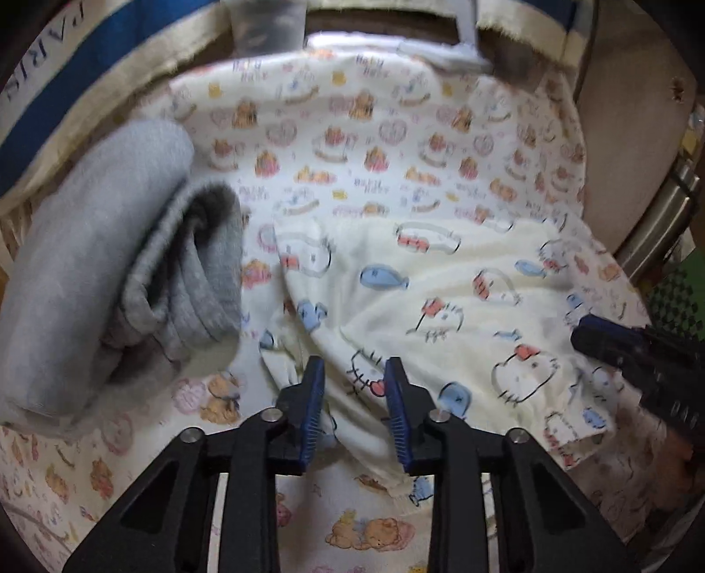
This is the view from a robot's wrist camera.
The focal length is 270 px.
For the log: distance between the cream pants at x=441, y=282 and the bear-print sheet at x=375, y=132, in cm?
approximately 21.4 centimeters
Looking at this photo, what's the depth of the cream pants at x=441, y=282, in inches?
approximately 7.1 inches
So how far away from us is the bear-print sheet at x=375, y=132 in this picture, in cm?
approximately 28.2 centimeters
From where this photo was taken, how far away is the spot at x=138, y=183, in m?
approximately 0.103 meters
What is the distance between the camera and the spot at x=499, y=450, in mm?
approximately 63 millimeters
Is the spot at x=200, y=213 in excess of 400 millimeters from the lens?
nope
